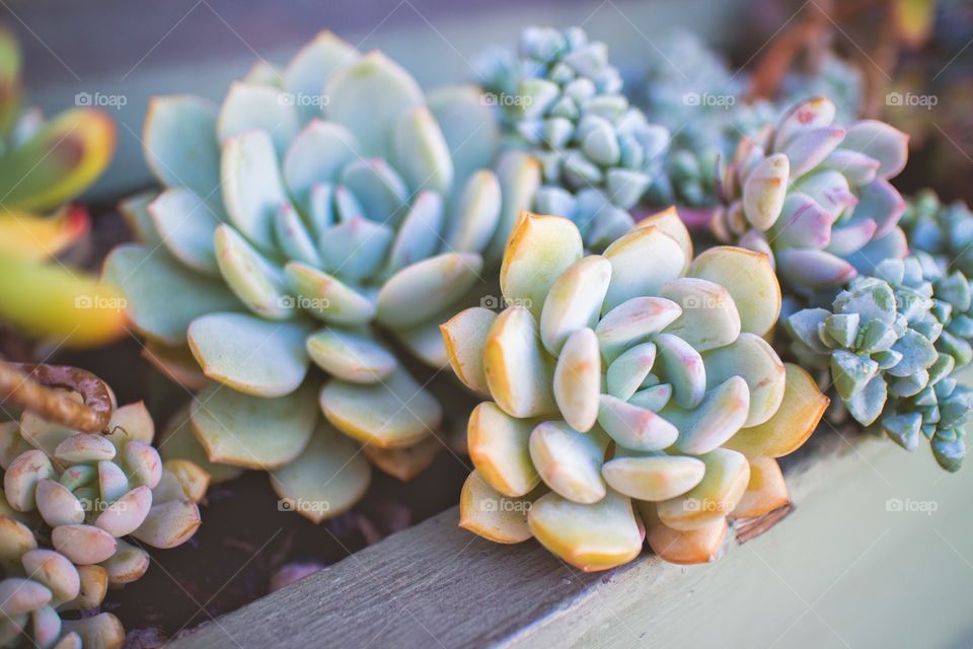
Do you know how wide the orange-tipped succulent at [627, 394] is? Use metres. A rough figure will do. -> 0.08 m
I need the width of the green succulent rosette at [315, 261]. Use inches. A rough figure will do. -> 5 in
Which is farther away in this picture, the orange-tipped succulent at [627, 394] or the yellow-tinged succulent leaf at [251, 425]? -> the yellow-tinged succulent leaf
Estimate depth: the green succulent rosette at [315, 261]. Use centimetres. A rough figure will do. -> 29 cm
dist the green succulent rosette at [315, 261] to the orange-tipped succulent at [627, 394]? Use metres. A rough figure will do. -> 0.10 m
